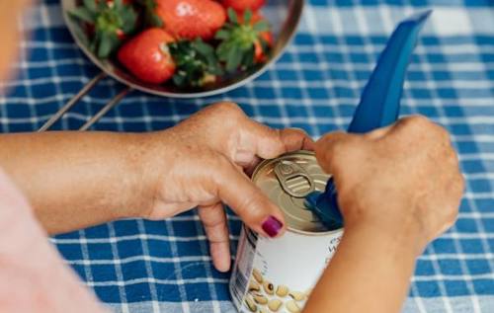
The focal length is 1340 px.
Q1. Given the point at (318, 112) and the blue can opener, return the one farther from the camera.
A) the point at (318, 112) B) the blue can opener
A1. A

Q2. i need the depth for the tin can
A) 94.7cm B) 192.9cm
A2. A

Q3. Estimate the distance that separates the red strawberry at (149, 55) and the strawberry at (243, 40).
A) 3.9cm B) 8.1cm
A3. B

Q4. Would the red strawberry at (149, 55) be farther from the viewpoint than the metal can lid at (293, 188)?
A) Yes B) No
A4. A

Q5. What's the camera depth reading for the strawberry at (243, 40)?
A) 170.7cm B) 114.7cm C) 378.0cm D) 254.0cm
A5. B

